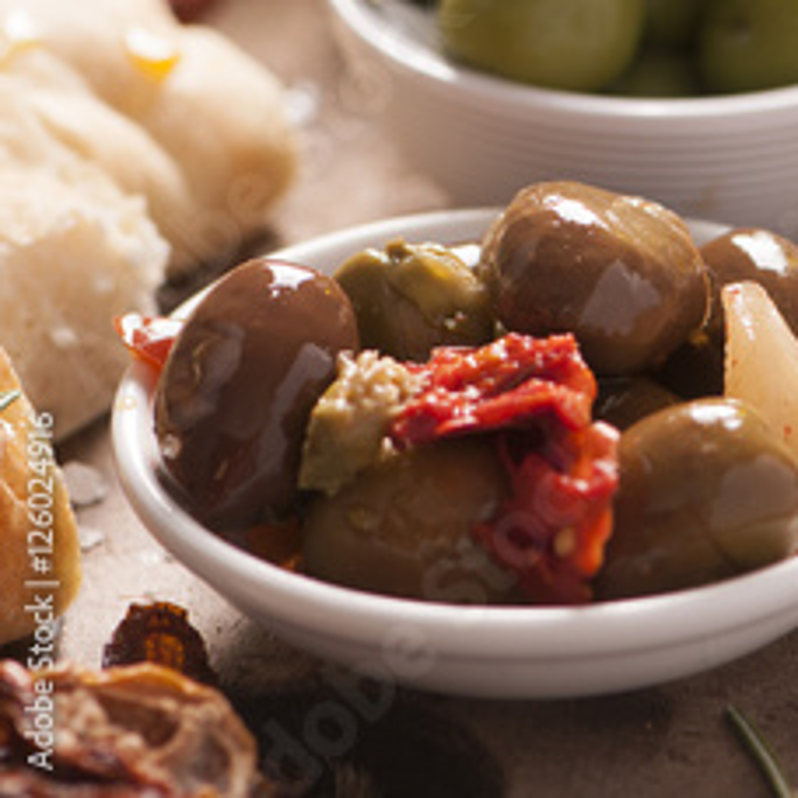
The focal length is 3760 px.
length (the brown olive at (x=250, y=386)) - 3.0 centimeters
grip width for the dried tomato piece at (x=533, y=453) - 2.4 centimeters
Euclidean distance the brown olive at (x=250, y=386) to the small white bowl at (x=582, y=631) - 4.6 centimeters
